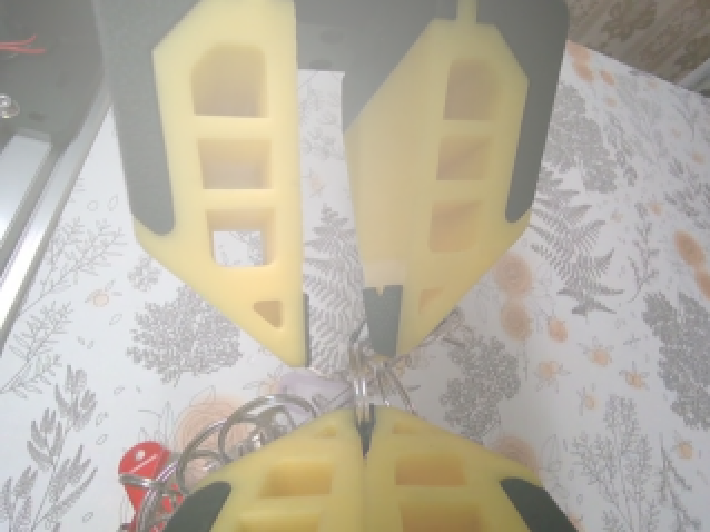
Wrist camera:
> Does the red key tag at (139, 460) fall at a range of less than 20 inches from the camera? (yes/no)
Yes.
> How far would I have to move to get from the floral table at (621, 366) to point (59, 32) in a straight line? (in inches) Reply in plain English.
The Euclidean distance from the floral table at (621, 366) to point (59, 32) measures 19.1 inches.
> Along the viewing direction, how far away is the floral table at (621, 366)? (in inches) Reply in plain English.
In camera coordinates, the floral table at (621, 366) has a depth of 13.9 inches.
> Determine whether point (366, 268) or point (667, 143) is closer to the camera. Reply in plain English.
Of the two, point (366, 268) and point (667, 143), the one nearest the camera is point (366, 268).
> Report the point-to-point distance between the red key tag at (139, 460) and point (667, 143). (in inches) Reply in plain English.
Measured point to point, the red key tag at (139, 460) and point (667, 143) are 24.5 inches apart.
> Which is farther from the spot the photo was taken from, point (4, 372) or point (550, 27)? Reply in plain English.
Of point (4, 372) and point (550, 27), the more distant from the viewpoint is point (4, 372).
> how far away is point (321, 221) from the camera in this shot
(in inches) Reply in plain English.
Point (321, 221) lies at roughly 12.4 inches from the camera.
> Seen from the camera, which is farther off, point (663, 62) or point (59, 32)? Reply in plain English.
Depth comparison of point (663, 62) and point (59, 32): the farther is point (663, 62).
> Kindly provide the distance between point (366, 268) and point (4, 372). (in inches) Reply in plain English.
A string stretched from point (366, 268) to point (4, 372) would measure 8.7 inches.
